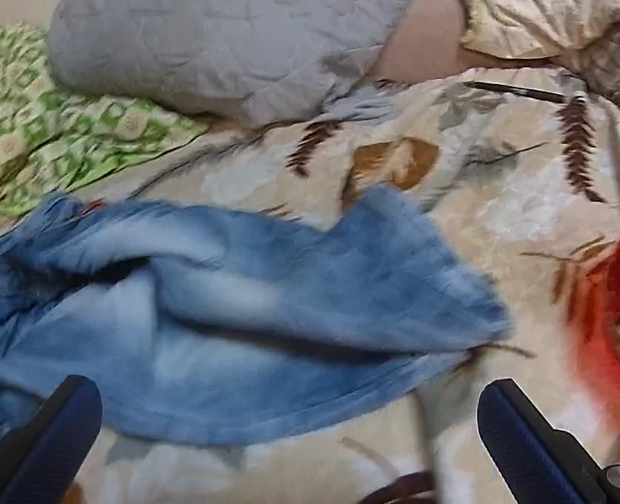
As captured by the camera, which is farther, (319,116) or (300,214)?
(319,116)

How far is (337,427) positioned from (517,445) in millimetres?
190

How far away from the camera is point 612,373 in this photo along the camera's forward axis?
9.70 inches

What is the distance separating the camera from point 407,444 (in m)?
0.248

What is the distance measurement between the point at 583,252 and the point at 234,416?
306mm

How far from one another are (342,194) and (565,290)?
0.806 ft

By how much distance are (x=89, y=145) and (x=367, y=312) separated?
542mm

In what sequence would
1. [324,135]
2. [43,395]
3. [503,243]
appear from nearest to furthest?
[43,395] < [503,243] < [324,135]

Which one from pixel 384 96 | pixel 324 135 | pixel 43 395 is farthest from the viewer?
pixel 384 96

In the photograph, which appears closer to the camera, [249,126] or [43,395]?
[43,395]

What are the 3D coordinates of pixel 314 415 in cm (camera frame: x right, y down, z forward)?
(0.3, 10.1, 26.9)

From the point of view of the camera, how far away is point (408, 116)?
57.4 cm

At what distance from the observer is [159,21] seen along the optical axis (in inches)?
22.55

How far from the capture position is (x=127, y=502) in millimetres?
238

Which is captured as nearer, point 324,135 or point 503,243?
point 503,243

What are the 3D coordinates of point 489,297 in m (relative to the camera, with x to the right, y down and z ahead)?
(0.114, 0.029, 0.271)

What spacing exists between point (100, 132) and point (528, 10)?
27.58 inches

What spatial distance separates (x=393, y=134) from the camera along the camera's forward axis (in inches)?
21.21

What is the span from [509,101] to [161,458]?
583 millimetres

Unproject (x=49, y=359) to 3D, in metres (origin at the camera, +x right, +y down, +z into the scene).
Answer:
(-0.175, 0.074, 0.264)

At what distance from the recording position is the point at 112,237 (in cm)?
36.4

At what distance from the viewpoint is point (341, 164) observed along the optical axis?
1.688 ft

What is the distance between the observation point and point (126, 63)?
58.5cm
